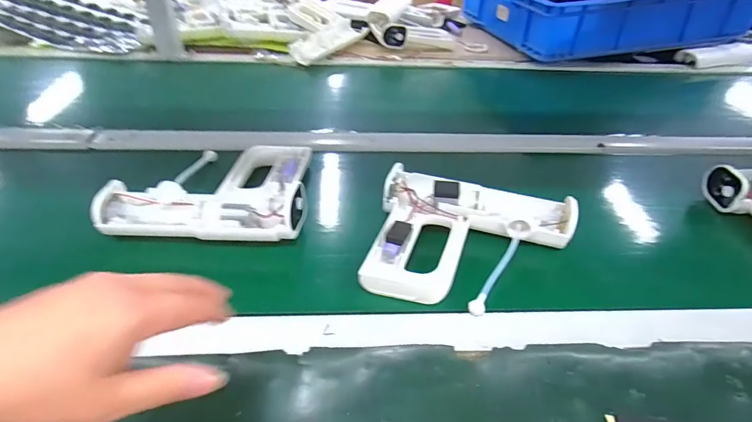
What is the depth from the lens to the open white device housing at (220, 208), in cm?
51.5
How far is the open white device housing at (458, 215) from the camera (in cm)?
46.0
